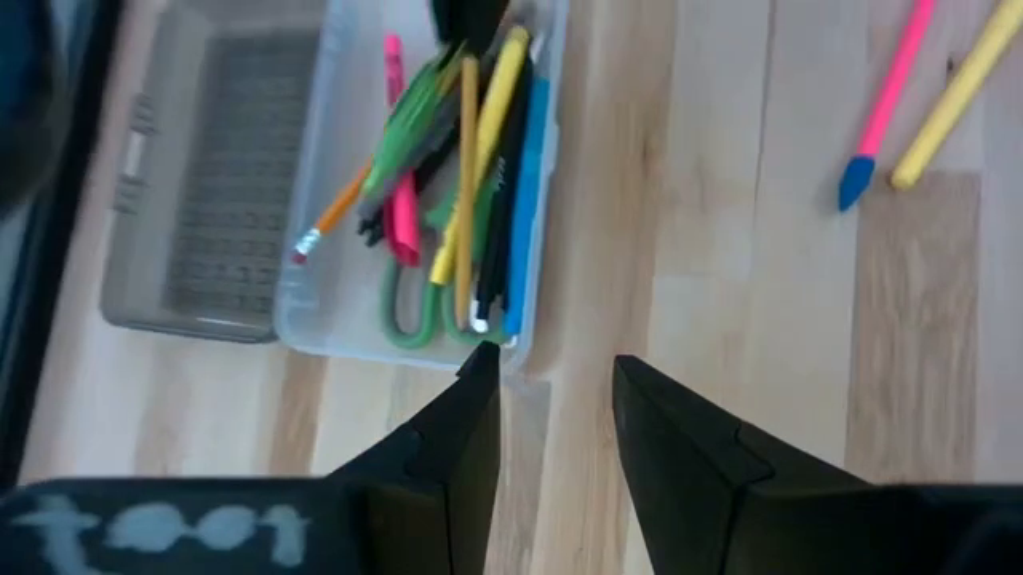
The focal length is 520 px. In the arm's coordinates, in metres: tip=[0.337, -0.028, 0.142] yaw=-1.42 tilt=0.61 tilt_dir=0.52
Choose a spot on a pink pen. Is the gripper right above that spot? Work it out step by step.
Pink pen: pixel (403, 205)
Where the gripper would land: (613, 395)
Gap right in the picture ≈ -0.102 m
Gap up in the picture ≈ 0.096 m
Picture right, in the arm's axes = (cos(yaw), sin(yaw)) = (cos(-1.42), sin(-1.42)) = (0.150, -0.989)
Picture up, in the arm's axes = (-sin(yaw), cos(yaw)) = (0.989, 0.150)
Move = gap right × picture right + gap up × picture up = -0.102 × (0.150, -0.989) + 0.096 × (0.989, 0.150) = (0.080, 0.115) m
Goal = tip + move = (0.337, -0.028) + (0.080, 0.115) = (0.417, 0.087) m
Length of the move = √(0.080² + 0.115²) = 0.140 m
Lined up (within 0.02 m)? 0.140 ≥ 0.02, so no
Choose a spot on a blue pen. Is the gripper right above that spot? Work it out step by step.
Blue pen: pixel (528, 190)
Where the gripper would land: (613, 395)
Gap right in the picture ≈ -0.036 m
Gap up in the picture ≈ 0.098 m
Picture right, in the arm's axes = (cos(yaw), sin(yaw)) = (cos(-1.42), sin(-1.42)) = (0.150, -0.989)
Picture up, in the arm's axes = (-sin(yaw), cos(yaw)) = (0.989, 0.150)
Move = gap right × picture right + gap up × picture up = -0.036 × (0.150, -0.989) + 0.098 × (0.989, 0.150) = (0.092, 0.050) m
Goal = tip + move = (0.337, -0.028) + (0.092, 0.050) = (0.429, 0.022) m
Length of the move = √(0.092² + 0.050²) = 0.105 m
Lined up (within 0.02 m)? 0.105 ≥ 0.02, so no
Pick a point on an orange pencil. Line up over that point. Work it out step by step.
Orange pencil: pixel (346, 200)
Where the gripper would land: (613, 395)
Gap right in the picture ≈ -0.130 m
Gap up in the picture ≈ 0.099 m
Picture right, in the arm's axes = (cos(yaw), sin(yaw)) = (cos(-1.42), sin(-1.42)) = (0.150, -0.989)
Picture up, in the arm's axes = (-sin(yaw), cos(yaw)) = (0.989, 0.150)
Move = gap right × picture right + gap up × picture up = -0.130 × (0.150, -0.989) + 0.099 × (0.989, 0.150) = (0.078, 0.143) m
Goal = tip + move = (0.337, -0.028) + (0.078, 0.143) = (0.415, 0.115) m
Length of the move = √(0.078² + 0.143²) = 0.163 m
Lined up already (within 0.02 m)? 0.163 ≥ 0.02, so no
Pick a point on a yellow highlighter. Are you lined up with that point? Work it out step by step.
Yellow highlighter: pixel (971, 80)
Where the gripper would land: (613, 395)
Gap right in the picture ≈ 0.162 m
Gap up in the picture ≈ 0.134 m
Picture right, in the arm's axes = (cos(yaw), sin(yaw)) = (cos(-1.42), sin(-1.42)) = (0.150, -0.989)
Picture up, in the arm's axes = (-sin(yaw), cos(yaw)) = (0.989, 0.150)
Move = gap right × picture right + gap up × picture up = 0.162 × (0.150, -0.989) + 0.134 × (0.989, 0.150) = (0.157, -0.140) m
Goal = tip + move = (0.337, -0.028) + (0.157, -0.140) = (0.494, -0.168) m
Length of the move = √(0.157² + (-0.140)²) = 0.210 m
Lined up (within 0.02 m)? 0.210 ≥ 0.02, so no
